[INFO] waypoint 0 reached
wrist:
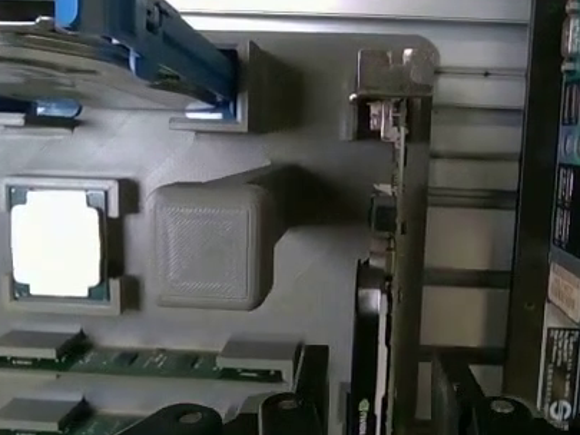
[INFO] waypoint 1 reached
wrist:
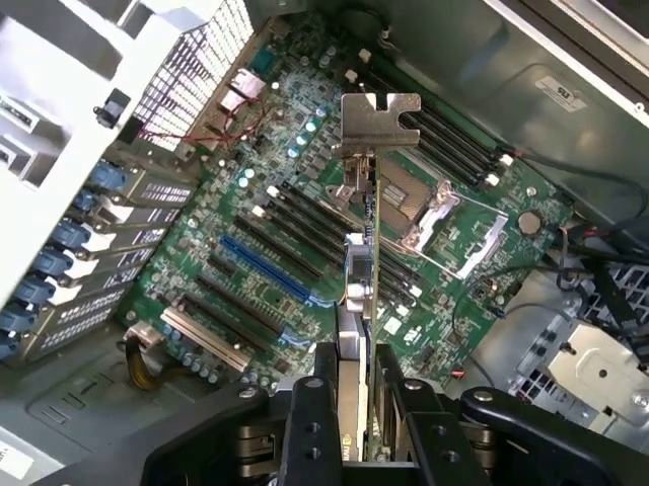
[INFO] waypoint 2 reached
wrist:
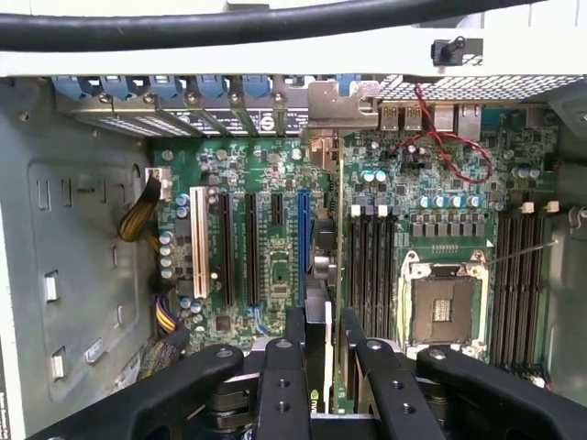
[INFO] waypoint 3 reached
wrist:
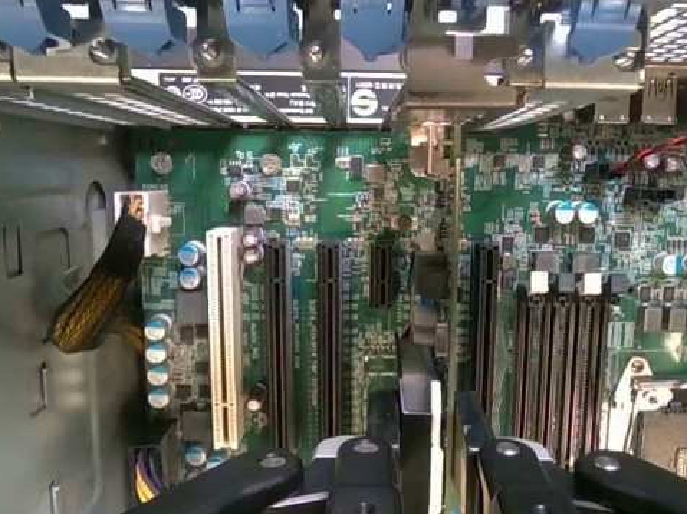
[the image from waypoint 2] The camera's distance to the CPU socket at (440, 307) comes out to 30.0 centimeters.
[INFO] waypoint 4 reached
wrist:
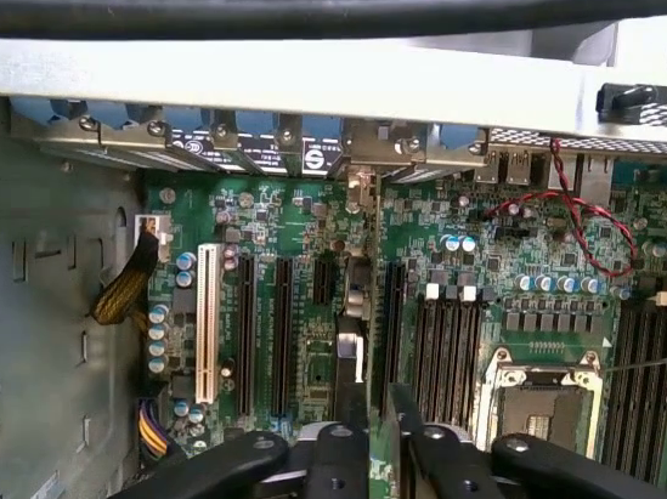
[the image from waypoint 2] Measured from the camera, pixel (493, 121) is 27.9 centimeters away.
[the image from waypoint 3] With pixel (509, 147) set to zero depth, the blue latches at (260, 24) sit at -12.1 centimeters.
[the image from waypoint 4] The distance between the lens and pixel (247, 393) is 26.5 centimeters.
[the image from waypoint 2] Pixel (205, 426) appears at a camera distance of 9.5 centimeters.
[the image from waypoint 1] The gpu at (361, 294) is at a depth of 15.2 centimeters.
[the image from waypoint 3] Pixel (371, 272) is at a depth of 22.3 centimeters.
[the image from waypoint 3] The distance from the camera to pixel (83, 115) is 16.9 centimeters.
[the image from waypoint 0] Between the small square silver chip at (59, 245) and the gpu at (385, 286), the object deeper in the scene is the small square silver chip.
